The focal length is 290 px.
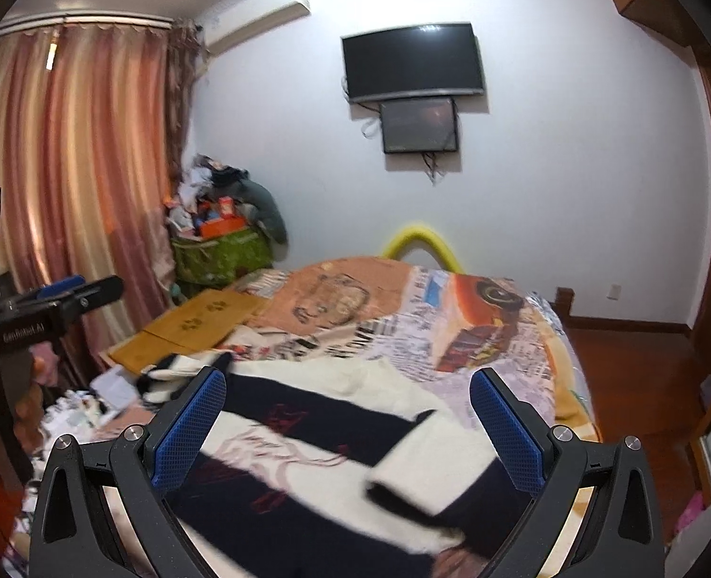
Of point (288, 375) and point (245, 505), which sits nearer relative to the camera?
point (245, 505)

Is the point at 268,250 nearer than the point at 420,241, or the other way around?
the point at 420,241

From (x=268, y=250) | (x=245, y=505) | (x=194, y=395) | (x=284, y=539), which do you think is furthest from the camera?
(x=268, y=250)

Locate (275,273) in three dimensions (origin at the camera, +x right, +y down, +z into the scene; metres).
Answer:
(-0.362, -0.072, 1.298)

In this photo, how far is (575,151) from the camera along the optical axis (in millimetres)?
1085

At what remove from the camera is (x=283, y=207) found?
182.6 cm

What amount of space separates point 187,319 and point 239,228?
0.944m

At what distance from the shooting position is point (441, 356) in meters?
0.495

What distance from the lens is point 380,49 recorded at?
1.175 m

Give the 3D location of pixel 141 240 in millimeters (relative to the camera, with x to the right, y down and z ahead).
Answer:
(-1352, -312, 1480)

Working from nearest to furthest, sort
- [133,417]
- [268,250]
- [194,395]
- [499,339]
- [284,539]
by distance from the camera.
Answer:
1. [194,395]
2. [284,539]
3. [133,417]
4. [499,339]
5. [268,250]

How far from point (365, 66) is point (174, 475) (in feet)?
5.650

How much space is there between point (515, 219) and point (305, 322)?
1233 millimetres

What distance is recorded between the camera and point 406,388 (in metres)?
0.409

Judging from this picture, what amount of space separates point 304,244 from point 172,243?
94.8 centimetres

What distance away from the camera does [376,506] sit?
233 millimetres

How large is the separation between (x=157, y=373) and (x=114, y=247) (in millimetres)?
1426

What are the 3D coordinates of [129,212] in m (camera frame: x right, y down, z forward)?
(-1.398, -0.480, 1.375)

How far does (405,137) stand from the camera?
1.336 metres

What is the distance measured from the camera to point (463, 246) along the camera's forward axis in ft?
5.015

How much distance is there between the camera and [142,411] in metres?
0.398

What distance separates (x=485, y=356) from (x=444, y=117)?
4.079 ft

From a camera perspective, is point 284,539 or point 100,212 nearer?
point 284,539
